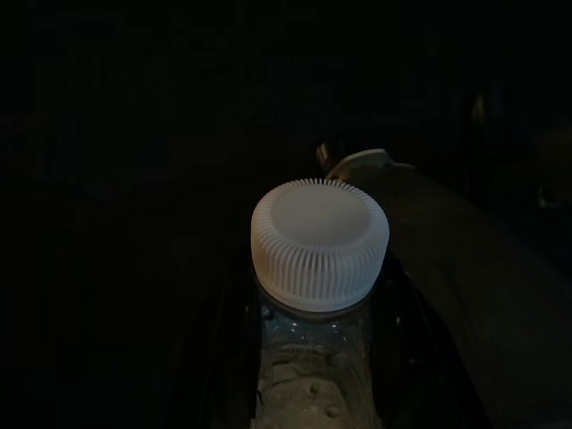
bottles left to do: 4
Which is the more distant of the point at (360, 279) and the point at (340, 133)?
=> The point at (340, 133).
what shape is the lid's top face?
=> Flat and round
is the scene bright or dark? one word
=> Dark
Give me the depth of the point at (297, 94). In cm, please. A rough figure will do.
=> 54 cm.
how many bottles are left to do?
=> There are 4 bottles left to do.
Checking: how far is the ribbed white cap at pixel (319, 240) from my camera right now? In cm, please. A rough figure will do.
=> 7 cm.
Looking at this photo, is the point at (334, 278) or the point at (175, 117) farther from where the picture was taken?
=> The point at (175, 117).
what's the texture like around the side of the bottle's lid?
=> It has fine vertical ridges all the way around.
